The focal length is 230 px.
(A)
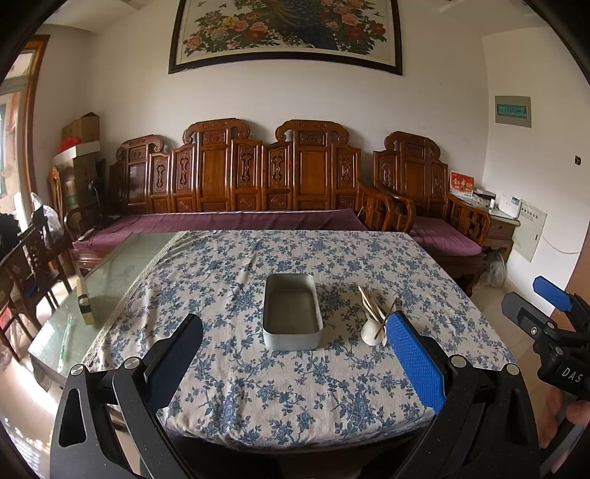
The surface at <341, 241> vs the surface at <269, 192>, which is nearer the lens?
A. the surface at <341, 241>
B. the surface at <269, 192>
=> A
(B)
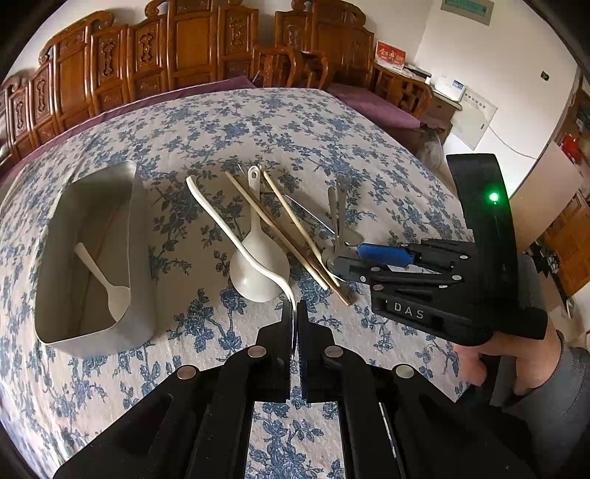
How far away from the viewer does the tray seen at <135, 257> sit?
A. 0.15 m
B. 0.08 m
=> A
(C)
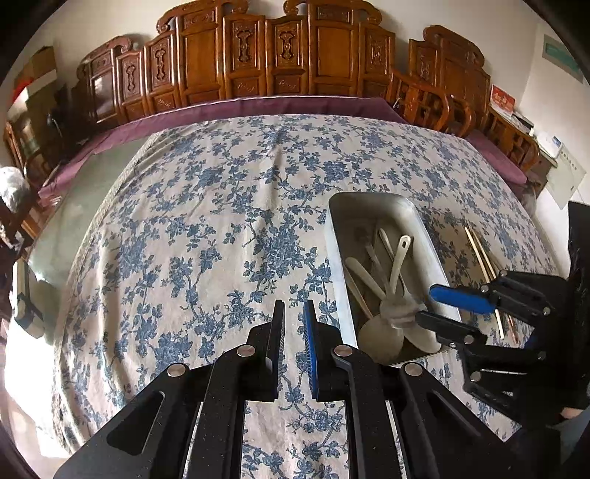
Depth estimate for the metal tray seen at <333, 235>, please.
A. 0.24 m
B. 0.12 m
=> A
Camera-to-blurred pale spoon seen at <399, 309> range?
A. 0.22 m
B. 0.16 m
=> A
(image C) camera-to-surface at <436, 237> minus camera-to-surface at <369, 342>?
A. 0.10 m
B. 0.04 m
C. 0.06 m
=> A
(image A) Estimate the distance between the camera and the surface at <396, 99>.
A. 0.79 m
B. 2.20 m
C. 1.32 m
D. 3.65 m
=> C
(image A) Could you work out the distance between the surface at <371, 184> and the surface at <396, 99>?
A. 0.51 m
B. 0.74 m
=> B
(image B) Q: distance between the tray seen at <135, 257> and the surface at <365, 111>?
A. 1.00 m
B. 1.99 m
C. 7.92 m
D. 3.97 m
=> A
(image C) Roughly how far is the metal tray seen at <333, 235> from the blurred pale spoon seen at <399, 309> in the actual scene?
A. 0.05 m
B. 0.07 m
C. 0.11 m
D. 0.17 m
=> C
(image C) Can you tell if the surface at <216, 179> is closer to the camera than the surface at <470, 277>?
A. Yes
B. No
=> B
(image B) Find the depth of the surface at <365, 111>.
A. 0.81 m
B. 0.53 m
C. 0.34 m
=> A
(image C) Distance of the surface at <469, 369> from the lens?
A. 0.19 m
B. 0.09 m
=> B
